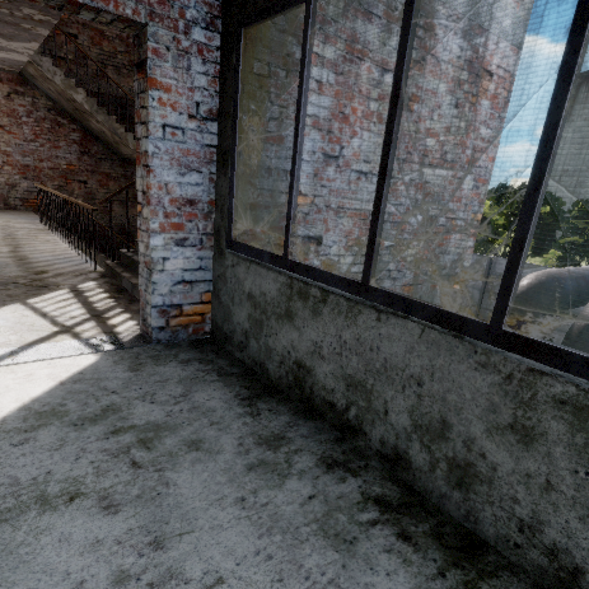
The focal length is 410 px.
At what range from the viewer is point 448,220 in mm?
5344

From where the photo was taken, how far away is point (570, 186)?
247 ft

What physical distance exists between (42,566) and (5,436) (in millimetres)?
909

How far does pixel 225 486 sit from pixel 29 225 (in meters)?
8.97

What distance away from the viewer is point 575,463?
4.46 ft

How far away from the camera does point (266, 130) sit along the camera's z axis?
11.4ft

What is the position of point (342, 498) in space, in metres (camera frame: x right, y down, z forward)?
(0.22, 0.95, 1.81)

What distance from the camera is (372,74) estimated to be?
13.1 feet

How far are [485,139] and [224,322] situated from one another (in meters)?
4.21

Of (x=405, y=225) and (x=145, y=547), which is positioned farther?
(x=405, y=225)

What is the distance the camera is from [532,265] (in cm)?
2018

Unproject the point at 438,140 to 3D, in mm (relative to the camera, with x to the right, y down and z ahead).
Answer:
(1642, -1726, 4811)

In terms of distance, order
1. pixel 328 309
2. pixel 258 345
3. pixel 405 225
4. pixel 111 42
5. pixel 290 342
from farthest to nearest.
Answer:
pixel 111 42 > pixel 405 225 > pixel 258 345 > pixel 290 342 > pixel 328 309

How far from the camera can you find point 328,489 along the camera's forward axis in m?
1.86

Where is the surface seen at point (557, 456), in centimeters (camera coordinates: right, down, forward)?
(95, 59, 141)

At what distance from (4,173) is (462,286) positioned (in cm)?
1137

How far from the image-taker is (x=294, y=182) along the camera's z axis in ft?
8.34

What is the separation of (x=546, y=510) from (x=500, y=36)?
5376mm

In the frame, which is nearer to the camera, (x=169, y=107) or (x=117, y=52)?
(x=169, y=107)

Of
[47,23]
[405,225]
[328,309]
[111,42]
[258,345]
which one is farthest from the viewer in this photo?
[111,42]

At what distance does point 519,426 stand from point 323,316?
1.18 meters

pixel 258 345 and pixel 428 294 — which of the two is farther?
pixel 428 294

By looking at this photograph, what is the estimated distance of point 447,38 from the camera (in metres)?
4.47
